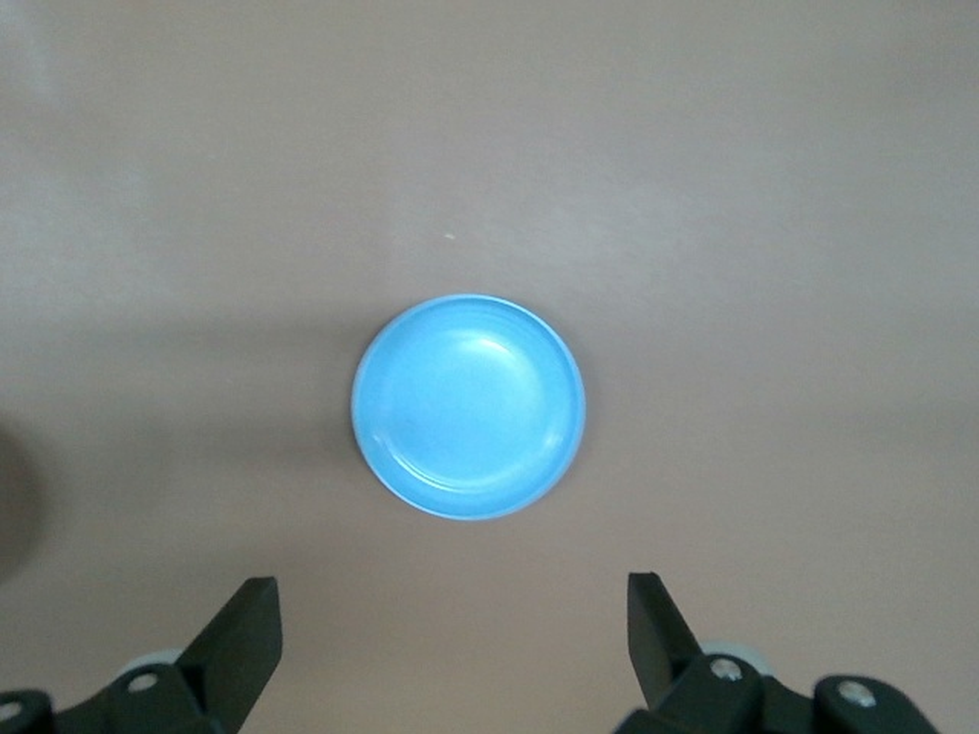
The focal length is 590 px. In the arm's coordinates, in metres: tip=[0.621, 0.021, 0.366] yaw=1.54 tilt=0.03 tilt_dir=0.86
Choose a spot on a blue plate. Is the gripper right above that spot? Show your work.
Blue plate: pixel (467, 405)
Going straight down, the gripper lands at: (467, 382)
Error right in the image ≈ 0.000 m
Error up in the image ≈ -0.021 m
Image right, in the arm's axes = (cos(yaw), sin(yaw)) = (cos(1.54), sin(1.54)) = (0.031, 1.000)
Image up, in the arm's axes = (-sin(yaw), cos(yaw)) = (-1.000, 0.031)
Move = error right · image right + error up · image up = 0.000 · (0.031, 1.000) + (-0.021) · (-1.000, 0.031) = (0.021, -0.001) m
New position = tip + move = (0.621, 0.021) + (0.021, -0.001) = (0.642, 0.020) m
Distance to move = √(0.021² + (-0.001)²) = 0.021 m
Lined up (within 0.02 m)? 0.021 ≥ 0.02, so no
